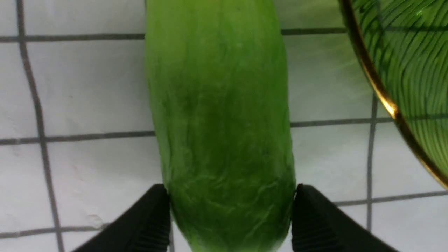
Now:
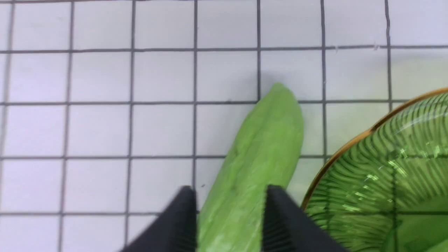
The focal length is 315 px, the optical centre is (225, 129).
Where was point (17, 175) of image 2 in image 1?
out of view
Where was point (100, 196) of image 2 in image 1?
out of view
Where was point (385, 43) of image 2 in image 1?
out of view
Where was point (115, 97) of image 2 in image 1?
out of view
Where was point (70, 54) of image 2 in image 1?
out of view
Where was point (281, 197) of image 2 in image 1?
on the gripper
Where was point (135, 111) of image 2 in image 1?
out of view
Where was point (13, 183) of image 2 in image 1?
out of view
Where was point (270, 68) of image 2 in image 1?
out of view
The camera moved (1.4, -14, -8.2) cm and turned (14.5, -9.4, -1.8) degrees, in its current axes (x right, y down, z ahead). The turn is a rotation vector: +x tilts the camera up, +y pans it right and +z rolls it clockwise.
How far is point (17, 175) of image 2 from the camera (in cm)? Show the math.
In image 1: out of view, so can't triangulate
Depth by eye ≈ 23.0 cm
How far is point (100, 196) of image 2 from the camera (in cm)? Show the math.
In image 1: out of view, so can't triangulate
Depth by eye ≈ 22.7 cm
